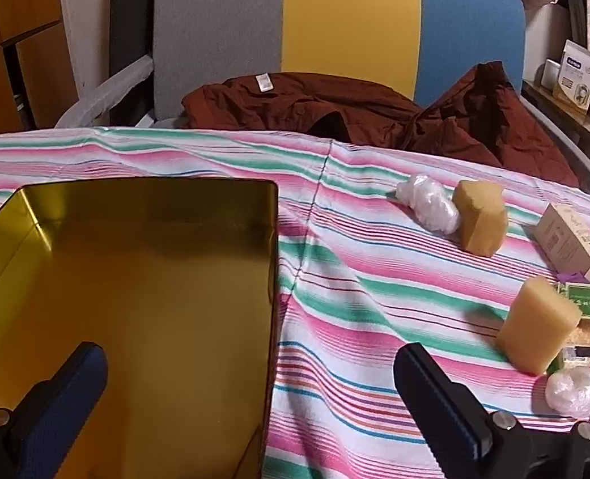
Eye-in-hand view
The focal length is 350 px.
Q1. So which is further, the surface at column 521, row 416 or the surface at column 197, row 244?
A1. The farther one is the surface at column 197, row 244.

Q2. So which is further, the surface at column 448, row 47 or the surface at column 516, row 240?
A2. The farther one is the surface at column 448, row 47.

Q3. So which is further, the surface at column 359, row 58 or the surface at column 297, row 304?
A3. The farther one is the surface at column 359, row 58.

